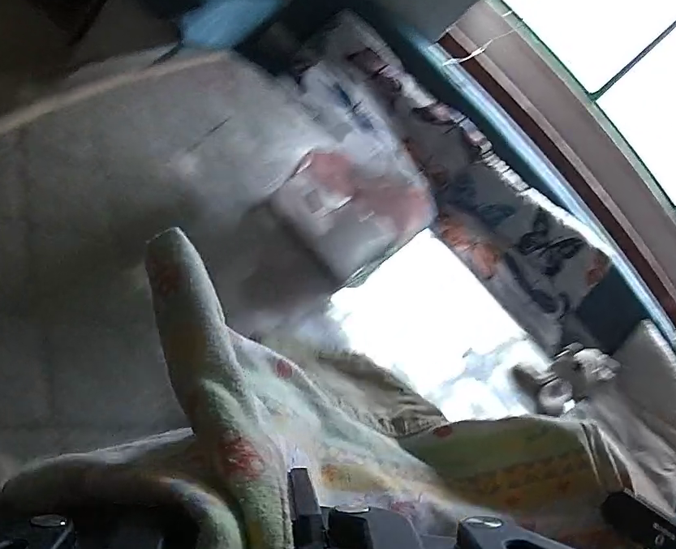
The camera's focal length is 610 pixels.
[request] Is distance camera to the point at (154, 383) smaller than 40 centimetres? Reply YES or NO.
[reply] YES
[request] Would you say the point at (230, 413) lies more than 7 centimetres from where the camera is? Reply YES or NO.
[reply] YES
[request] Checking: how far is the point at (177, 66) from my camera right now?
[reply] roughly 49.0 centimetres
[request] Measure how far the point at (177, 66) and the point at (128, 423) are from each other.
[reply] roughly 36.1 centimetres
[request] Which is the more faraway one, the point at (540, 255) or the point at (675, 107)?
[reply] the point at (675, 107)
